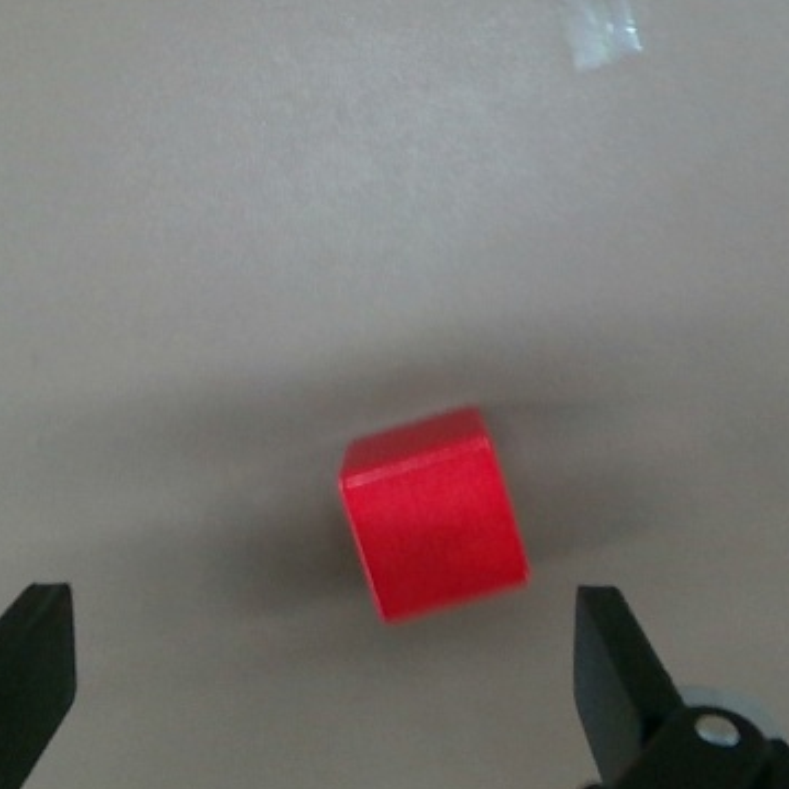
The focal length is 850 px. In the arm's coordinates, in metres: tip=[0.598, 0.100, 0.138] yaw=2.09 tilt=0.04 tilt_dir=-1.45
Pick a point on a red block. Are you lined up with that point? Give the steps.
Red block: pixel (420, 484)
Spot straight below the gripper: (361, 459)
Gap right in the image: about 0.018 m
Gap up in the image: about -0.007 m
Image right, in the arm's axes = (cos(yaw), sin(yaw)) = (cos(2.09), sin(2.09)) = (-0.496, 0.868)
Image up, in the arm's axes = (-sin(yaw), cos(yaw)) = (-0.868, -0.496)
Move = gap right * image right + gap up * image up = 0.018 * (-0.496, 0.868) + (-0.007) * (-0.868, -0.496) = (-0.003, 0.019) m
Target = tip + move = (0.598, 0.100) + (-0.003, 0.019) = (0.595, 0.119) m
Distance to move = sqrt((-0.003)^2 + 0.019^2) = 0.019 m
Lined up (within 0.02 m)? 0.019 < 0.02, so yes
